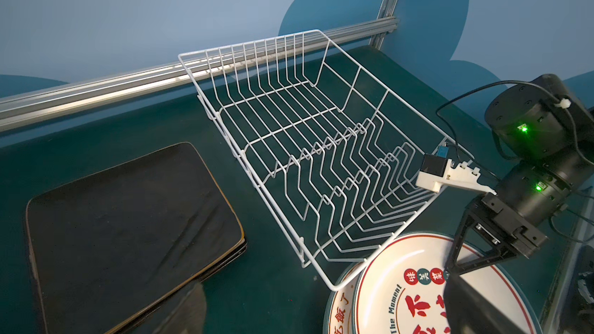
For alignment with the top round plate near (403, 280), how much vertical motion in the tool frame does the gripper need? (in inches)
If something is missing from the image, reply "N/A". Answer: down: 7.9 in
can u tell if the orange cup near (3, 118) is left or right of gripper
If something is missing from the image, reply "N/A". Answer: N/A
